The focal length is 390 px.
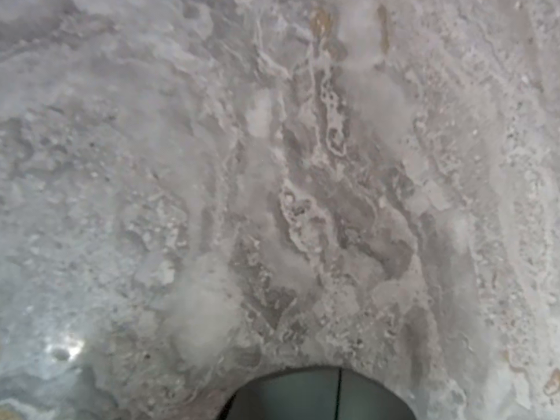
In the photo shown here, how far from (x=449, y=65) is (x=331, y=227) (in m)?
0.053

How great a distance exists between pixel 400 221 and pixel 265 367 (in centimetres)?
5.0

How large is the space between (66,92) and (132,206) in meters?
0.025

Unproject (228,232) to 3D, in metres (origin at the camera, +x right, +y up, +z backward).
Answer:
(-0.012, -0.005, -0.097)

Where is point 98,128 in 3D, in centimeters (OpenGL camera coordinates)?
(-3.8, 1.6, -9.4)

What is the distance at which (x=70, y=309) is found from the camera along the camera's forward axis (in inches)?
3.66

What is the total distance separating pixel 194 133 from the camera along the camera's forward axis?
96mm

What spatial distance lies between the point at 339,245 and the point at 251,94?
1.59 inches

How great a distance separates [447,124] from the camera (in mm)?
103

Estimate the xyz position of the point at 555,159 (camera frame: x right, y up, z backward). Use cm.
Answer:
(8.3, 1.4, -10.7)

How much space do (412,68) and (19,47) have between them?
88 mm

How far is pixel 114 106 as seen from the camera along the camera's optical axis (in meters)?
0.094

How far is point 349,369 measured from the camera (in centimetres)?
9.3

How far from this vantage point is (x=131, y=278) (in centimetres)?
9.4

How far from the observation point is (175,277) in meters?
0.096

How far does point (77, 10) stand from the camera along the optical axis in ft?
0.304

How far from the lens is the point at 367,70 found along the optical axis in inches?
3.94

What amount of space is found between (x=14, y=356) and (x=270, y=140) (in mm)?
71
